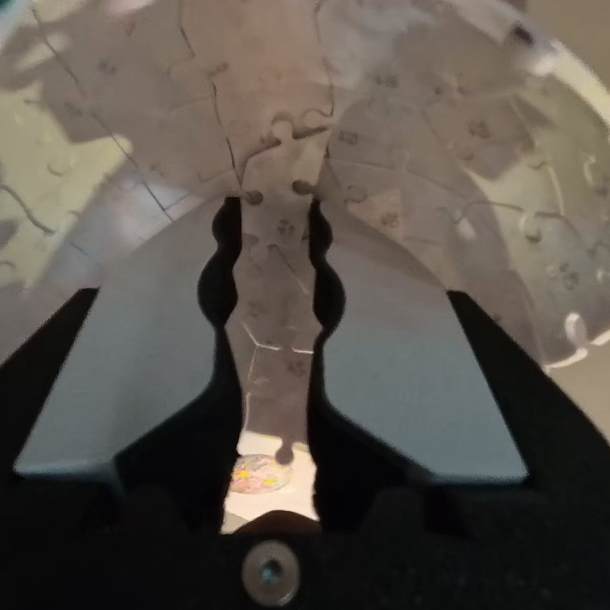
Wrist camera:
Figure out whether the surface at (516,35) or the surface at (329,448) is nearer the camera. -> Depth-wise, of the surface at (329,448) and the surface at (516,35), the nearer is the surface at (516,35).
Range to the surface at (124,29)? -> Measured from the camera, the surface at (124,29) is 8.1 centimetres away.
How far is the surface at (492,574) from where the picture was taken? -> The surface at (492,574) has a depth from the camera of 5.5 centimetres.
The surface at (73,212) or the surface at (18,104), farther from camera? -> Seen from the camera, of the surface at (73,212) and the surface at (18,104) the further one is the surface at (73,212).
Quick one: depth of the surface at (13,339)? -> The camera's distance to the surface at (13,339) comes out to 11.5 centimetres.
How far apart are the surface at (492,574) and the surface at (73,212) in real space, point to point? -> The Euclidean distance from the surface at (492,574) to the surface at (73,212) measures 10.9 centimetres.
